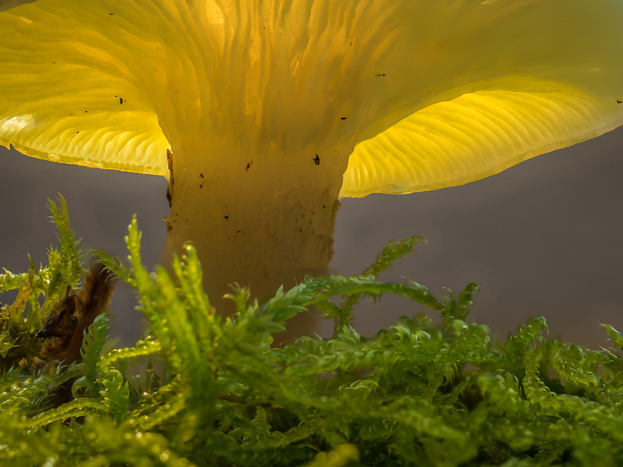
Jaw opening for the mushroom stem at (254, 214)? (in centimetres) Tell me briefly. Something like 1.1 centimeters.
Give the 3D distance separating the glowing mushroom at (292, 29) and the mushroom stem at (254, 214). (in centimetres) Tell me briefly. Best guess: 1.3 centimeters.
Need depth of the mushroom stem at (254, 214) from the camera. (in centimetres) Answer in a sentence. I'd say 5.1 centimeters.
